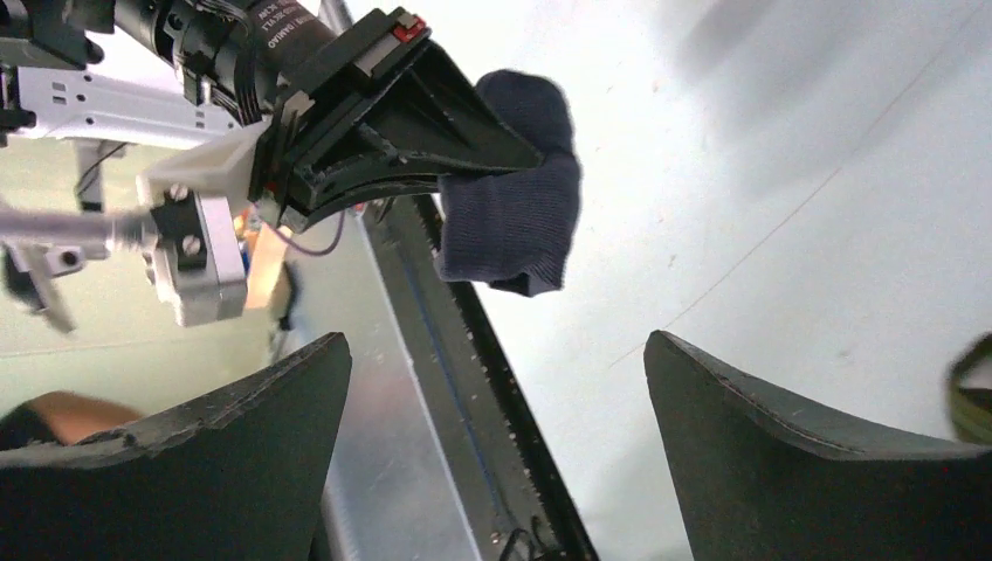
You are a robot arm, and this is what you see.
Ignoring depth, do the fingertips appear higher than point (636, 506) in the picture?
yes
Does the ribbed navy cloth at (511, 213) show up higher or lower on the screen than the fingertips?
higher
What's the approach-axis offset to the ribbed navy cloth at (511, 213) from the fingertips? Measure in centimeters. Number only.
9.5
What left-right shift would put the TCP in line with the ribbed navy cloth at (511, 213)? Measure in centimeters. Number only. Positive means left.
-0.6
